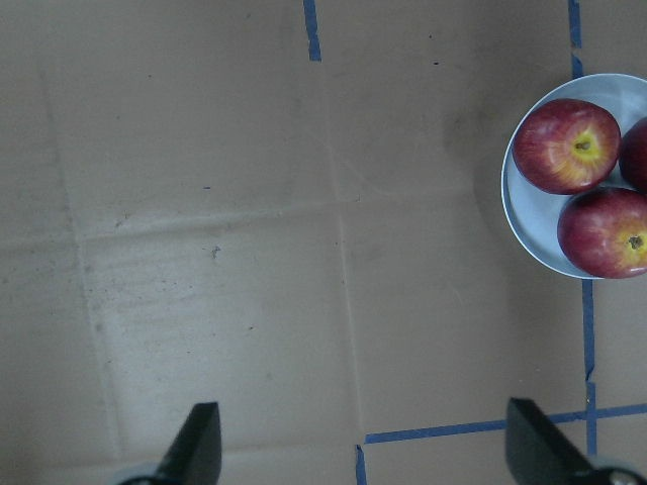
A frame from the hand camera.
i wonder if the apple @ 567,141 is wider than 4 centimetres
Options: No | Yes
Yes
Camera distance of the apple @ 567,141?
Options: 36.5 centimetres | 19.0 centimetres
36.5 centimetres
